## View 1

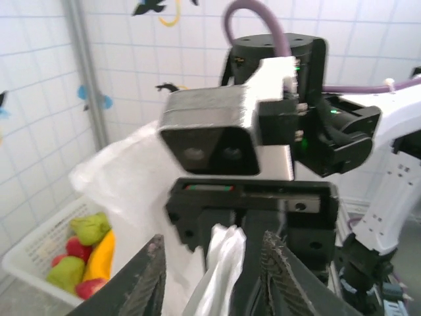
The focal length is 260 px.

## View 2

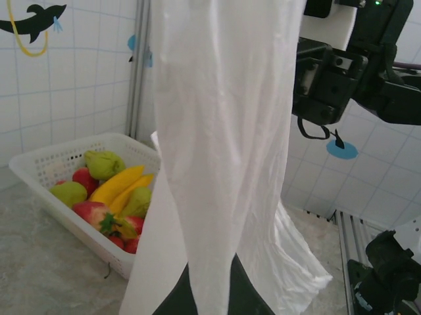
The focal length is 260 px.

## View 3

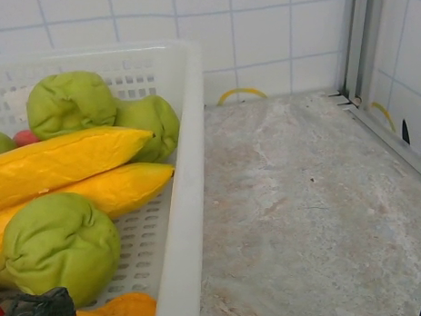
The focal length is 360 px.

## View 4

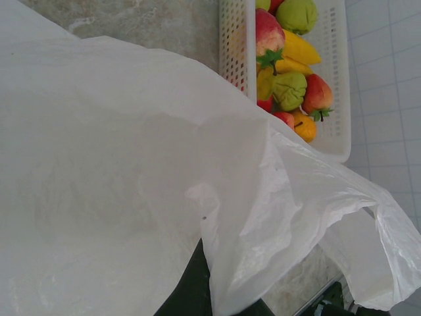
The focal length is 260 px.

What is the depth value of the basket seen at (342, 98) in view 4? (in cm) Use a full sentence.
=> The camera sees the basket seen at (342, 98) in view 4 at a depth of 46.9 cm.
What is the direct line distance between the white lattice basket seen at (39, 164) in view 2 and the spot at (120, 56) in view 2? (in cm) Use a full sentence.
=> The distance from the white lattice basket seen at (39, 164) in view 2 to the spot at (120, 56) in view 2 is 41.0 cm.
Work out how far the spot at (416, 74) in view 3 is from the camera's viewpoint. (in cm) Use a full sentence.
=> The scene depth at the spot at (416, 74) in view 3 is 39.6 cm.
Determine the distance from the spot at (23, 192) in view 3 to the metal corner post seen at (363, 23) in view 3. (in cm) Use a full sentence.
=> The direct distance between the spot at (23, 192) in view 3 and the metal corner post seen at (363, 23) in view 3 works out to 43.1 cm.
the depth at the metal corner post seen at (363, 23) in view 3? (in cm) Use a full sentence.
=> The z-distance from the camera to the metal corner post seen at (363, 23) in view 3 is 45.1 cm.
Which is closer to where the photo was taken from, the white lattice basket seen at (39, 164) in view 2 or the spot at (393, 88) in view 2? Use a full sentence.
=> Of the white lattice basket seen at (39, 164) in view 2 and the spot at (393, 88) in view 2, the lower depth value goes to the spot at (393, 88) in view 2.
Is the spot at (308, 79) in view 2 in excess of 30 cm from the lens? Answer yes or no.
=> no
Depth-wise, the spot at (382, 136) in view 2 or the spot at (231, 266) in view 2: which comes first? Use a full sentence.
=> Out of the spot at (382, 136) in view 2 and the spot at (231, 266) in view 2, closest to the camera is the spot at (231, 266) in view 2.
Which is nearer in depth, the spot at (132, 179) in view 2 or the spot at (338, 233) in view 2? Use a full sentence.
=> Of the spot at (132, 179) in view 2 and the spot at (338, 233) in view 2, the lower depth value goes to the spot at (132, 179) in view 2.
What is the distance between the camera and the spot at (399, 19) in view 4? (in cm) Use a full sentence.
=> As far as I can tell, the spot at (399, 19) in view 4 is 61.9 cm from the camera.
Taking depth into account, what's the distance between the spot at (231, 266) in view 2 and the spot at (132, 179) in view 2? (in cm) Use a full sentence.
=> Taking depth into account, the spot at (231, 266) in view 2 and the spot at (132, 179) in view 2 are 52.5 cm apart.
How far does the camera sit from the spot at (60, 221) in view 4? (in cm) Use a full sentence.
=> The spot at (60, 221) in view 4 sits 25.6 cm from the camera.
